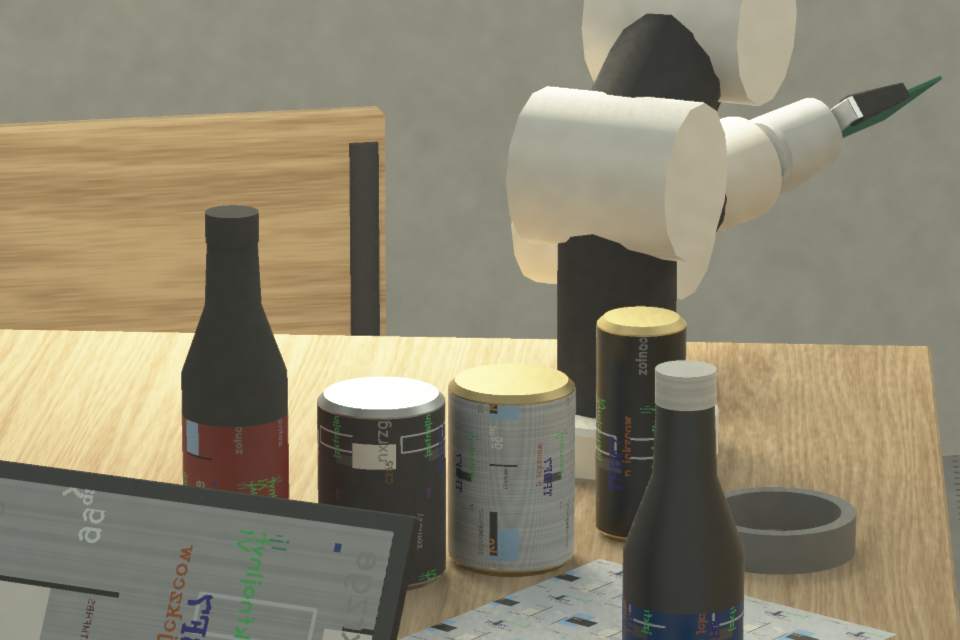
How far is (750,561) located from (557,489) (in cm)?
12.1

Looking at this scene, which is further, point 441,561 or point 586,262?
point 586,262

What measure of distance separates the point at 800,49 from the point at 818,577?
10.588 ft

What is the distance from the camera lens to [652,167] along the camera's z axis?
2.689m

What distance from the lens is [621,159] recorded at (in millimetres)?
2698

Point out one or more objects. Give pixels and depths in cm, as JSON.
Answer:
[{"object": "bottle", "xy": [684, 523], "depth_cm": 215.3}]

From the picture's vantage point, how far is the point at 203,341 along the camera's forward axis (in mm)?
2465

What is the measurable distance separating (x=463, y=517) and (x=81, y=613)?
1.561 feet

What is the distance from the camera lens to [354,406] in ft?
8.265

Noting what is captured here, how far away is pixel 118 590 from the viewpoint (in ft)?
6.978

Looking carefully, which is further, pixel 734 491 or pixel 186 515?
pixel 734 491

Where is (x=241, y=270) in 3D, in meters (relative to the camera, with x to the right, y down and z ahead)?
(-0.132, -0.027, 2.456)

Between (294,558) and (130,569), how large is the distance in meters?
0.085

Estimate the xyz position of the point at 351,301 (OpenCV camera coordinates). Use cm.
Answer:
(-12.1, -1.7, 415.6)

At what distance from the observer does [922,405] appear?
9.539ft

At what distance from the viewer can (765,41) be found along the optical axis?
2.804m

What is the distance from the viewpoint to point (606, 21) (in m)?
2.799
